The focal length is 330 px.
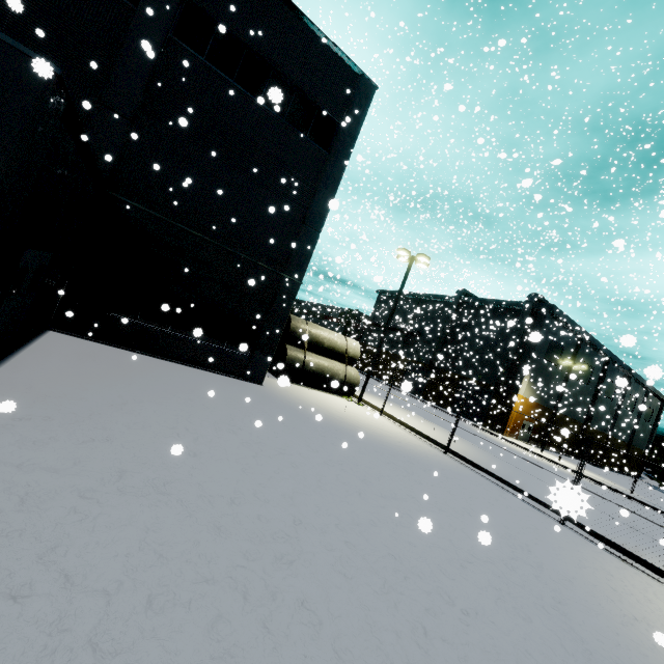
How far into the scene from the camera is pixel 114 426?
247 inches

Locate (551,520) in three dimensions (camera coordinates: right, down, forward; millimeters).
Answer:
(7456, 6399, 11281)

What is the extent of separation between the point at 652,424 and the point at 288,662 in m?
87.8

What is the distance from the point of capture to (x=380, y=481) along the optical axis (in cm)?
873

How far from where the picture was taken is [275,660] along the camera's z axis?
10.1ft

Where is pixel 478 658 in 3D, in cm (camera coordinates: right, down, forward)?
(179, 397, 404)

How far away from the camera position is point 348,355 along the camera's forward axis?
858 inches

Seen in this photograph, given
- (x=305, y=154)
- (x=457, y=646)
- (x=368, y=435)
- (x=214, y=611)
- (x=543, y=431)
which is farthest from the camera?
(x=543, y=431)

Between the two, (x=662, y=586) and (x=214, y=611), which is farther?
(x=662, y=586)

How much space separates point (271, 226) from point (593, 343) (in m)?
47.4

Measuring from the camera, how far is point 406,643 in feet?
12.6

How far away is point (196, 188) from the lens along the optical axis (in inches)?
505

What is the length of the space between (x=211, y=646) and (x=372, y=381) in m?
47.1

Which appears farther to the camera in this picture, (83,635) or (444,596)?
(444,596)

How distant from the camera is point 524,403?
39.1m

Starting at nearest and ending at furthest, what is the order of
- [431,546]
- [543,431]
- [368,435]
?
[431,546], [368,435], [543,431]

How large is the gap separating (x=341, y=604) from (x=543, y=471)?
24.7 meters

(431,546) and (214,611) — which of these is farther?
(431,546)

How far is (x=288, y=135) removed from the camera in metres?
14.3

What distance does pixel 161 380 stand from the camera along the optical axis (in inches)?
405

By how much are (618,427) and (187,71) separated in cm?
7312

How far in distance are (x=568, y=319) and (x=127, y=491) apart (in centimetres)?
4624

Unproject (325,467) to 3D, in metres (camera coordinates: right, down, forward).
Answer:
(-0.17, 3.38, 8.28)
